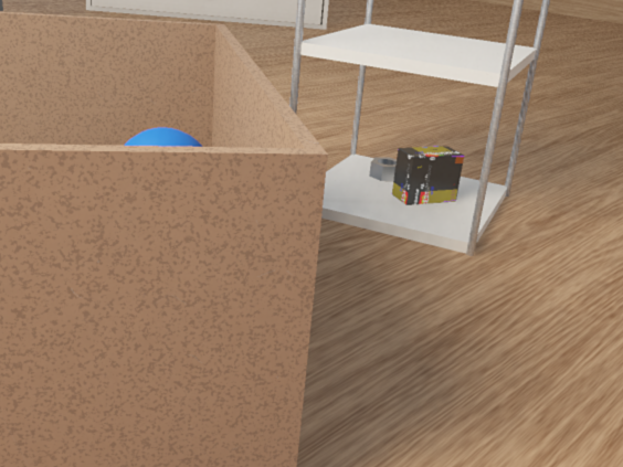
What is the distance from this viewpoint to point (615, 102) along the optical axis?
164.3cm

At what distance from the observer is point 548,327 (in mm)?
661

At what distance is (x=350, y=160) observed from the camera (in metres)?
1.027

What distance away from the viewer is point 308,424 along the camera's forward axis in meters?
0.504

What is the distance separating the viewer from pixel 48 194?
0.318 m

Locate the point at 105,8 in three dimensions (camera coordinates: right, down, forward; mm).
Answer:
(-633, -692, 2253)

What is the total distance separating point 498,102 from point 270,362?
449mm

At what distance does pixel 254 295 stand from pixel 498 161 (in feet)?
2.772

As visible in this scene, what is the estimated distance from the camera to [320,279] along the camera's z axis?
709mm

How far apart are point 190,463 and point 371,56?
0.501 metres

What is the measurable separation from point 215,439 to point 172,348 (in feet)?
0.209

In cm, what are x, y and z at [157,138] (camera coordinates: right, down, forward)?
(-10.0, -6.2, 47.7)

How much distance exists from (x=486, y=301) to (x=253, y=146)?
31.7cm

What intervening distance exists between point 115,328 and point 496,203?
657mm

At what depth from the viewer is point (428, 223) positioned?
834 millimetres

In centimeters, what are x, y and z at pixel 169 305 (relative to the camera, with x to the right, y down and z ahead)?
(-6.9, 3.5, 35.3)

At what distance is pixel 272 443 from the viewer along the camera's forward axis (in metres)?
0.401

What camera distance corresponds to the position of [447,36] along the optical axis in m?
0.936
